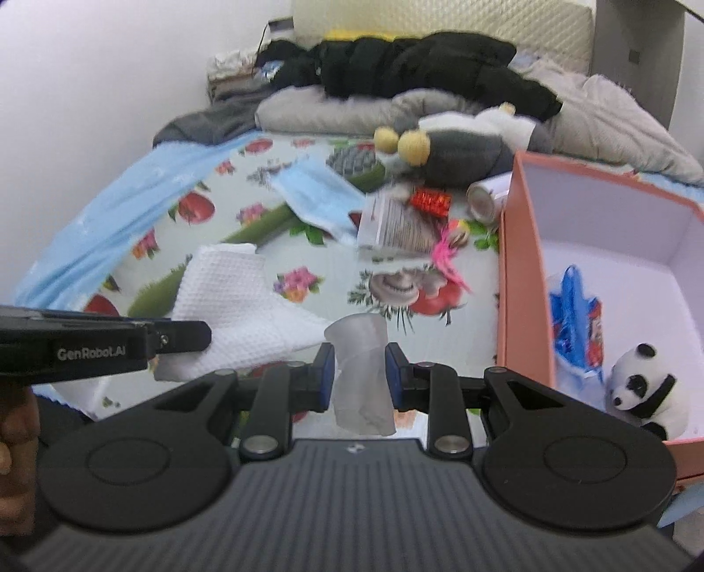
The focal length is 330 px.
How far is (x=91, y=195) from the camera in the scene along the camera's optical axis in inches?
44.64

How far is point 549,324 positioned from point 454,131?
1.188 feet

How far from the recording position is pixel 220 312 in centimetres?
20.6

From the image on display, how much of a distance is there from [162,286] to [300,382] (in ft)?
1.097

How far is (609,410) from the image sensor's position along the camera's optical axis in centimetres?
20.6

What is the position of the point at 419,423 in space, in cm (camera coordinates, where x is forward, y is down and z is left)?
(24.8, 12.2, -5.2)

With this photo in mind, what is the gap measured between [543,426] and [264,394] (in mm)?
72

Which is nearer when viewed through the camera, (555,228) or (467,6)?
(555,228)

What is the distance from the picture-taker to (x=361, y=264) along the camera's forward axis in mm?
398

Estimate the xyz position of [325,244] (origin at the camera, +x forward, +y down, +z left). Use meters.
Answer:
(0.432, -0.041, 0.040)

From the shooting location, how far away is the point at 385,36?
1.545 meters

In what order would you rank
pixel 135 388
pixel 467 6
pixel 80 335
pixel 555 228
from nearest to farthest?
pixel 80 335 < pixel 135 388 < pixel 555 228 < pixel 467 6

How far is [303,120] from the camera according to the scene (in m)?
0.725

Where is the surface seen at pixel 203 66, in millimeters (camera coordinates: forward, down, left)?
(1516, -1257, 917)

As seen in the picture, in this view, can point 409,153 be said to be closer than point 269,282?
No

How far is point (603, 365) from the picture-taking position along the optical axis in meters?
0.254

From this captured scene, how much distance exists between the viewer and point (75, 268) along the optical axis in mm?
410

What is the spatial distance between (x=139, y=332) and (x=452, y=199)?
469 millimetres

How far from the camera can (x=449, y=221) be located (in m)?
0.404

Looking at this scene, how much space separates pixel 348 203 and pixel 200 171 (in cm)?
39.3

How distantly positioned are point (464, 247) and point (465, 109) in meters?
0.389

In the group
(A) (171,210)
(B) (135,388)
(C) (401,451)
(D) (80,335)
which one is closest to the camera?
(C) (401,451)

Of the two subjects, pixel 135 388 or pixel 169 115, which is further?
pixel 169 115
